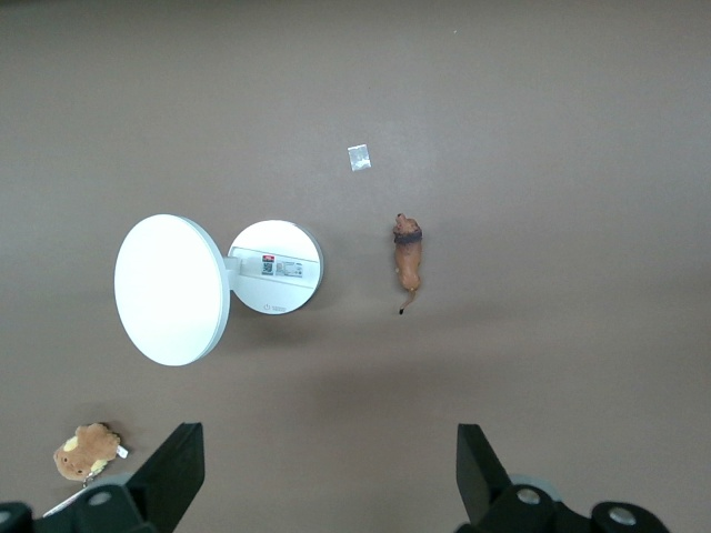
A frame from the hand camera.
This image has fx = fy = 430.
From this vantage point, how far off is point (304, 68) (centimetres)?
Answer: Somewhere near 54.7 centimetres.
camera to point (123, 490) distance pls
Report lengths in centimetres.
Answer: Approximately 10.8 centimetres.
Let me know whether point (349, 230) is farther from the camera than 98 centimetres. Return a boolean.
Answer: False
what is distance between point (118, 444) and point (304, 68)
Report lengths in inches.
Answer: Somewhere around 22.7 inches.
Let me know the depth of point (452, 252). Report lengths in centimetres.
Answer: Somewhere near 56.5 centimetres.
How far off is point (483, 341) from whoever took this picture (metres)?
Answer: 0.575 metres.
